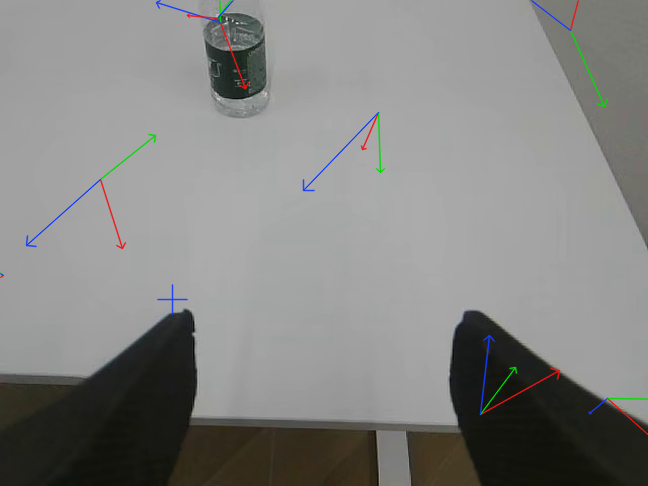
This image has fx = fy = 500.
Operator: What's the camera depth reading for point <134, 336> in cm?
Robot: 36.2
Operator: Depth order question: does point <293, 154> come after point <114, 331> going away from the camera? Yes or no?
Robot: yes
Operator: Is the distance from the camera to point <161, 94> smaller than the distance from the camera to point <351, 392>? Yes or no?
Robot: no
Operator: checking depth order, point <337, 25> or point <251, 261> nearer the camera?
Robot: point <251, 261>
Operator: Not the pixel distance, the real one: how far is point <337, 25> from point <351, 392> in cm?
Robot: 46.6
